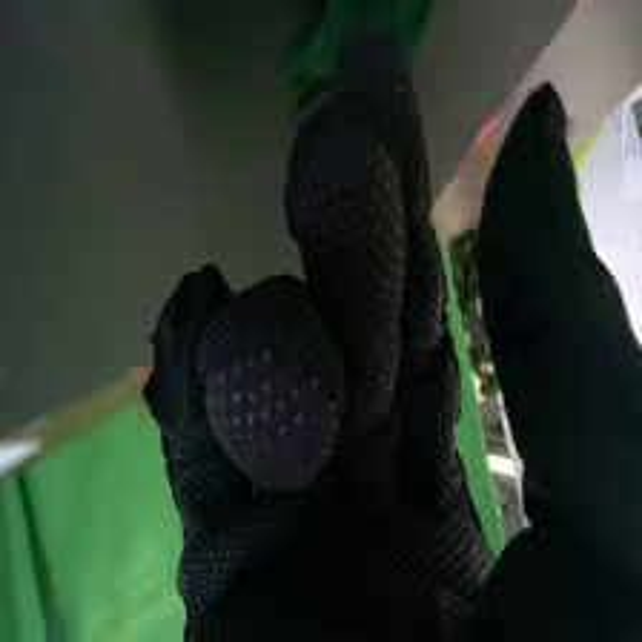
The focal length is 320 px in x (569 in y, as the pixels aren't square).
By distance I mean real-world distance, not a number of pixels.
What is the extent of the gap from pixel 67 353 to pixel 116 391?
0.392 feet

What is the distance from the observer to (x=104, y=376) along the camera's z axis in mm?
284

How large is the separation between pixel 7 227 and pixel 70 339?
3.86 inches

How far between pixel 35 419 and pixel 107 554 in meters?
1.087

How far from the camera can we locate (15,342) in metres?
0.183

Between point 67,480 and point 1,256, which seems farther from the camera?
point 67,480

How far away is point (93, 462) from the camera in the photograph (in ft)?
3.754

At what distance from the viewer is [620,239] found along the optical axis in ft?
7.636

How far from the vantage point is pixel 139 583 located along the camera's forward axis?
115.8 cm

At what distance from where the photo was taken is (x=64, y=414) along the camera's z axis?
30.7 centimetres

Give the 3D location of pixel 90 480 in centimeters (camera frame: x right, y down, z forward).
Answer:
(-83.2, 32.2, 114.1)

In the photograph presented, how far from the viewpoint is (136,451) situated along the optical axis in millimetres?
1168

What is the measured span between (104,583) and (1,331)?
4.128ft

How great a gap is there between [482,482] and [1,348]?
1353 mm

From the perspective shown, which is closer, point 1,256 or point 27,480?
point 1,256

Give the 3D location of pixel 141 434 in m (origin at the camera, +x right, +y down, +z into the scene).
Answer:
(-0.665, 0.236, 1.173)

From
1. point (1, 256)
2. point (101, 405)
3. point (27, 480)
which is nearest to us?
point (1, 256)

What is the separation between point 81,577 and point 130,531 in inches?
6.88

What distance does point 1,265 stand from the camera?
136mm

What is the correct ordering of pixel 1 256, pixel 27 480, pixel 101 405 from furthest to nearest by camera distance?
pixel 27 480 > pixel 101 405 > pixel 1 256

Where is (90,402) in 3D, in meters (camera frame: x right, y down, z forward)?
(-0.229, 0.046, 0.315)

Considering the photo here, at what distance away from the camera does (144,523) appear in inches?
45.97
